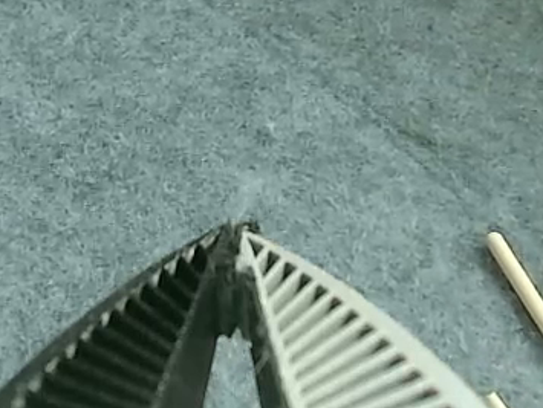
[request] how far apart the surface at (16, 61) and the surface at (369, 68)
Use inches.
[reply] about 5.4 inches
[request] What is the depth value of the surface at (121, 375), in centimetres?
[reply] about 9.6 centimetres
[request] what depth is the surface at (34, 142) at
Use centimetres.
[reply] about 24.8 centimetres
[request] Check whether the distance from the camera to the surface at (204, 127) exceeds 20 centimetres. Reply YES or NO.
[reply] YES
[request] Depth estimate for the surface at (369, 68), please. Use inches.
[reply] about 10.5 inches
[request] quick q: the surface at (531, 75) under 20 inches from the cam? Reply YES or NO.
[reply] YES
